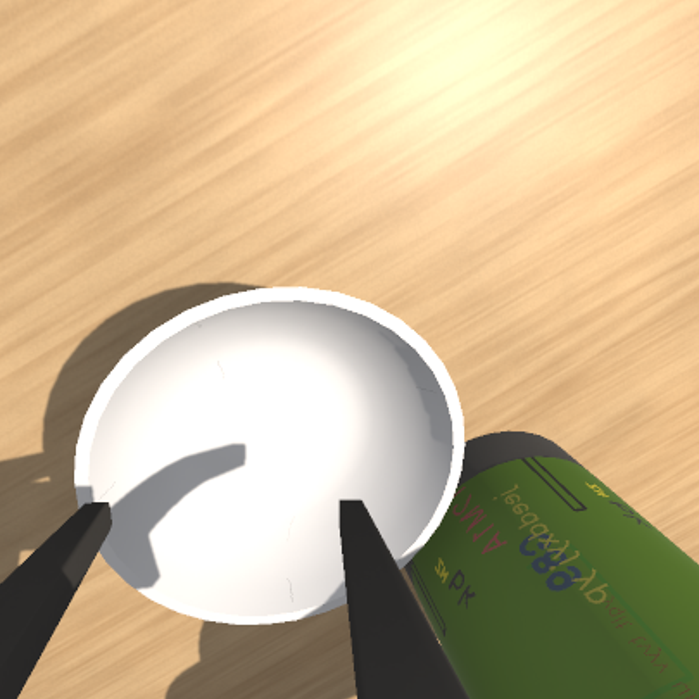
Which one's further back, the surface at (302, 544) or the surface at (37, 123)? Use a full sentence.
Measured from the camera, the farther of the surface at (302, 544) and the surface at (37, 123) is the surface at (302, 544).
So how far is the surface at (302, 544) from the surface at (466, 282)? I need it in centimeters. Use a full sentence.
The real-world distance between the surface at (302, 544) and the surface at (466, 282) is approximately 8.8 centimeters.
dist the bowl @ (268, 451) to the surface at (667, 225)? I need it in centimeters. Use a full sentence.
As the crow flies, the bowl @ (268, 451) to the surface at (667, 225) is 13.2 centimeters.
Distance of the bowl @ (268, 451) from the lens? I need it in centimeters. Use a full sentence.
The estimated depth of the bowl @ (268, 451) from the camera is 15.1 centimeters.
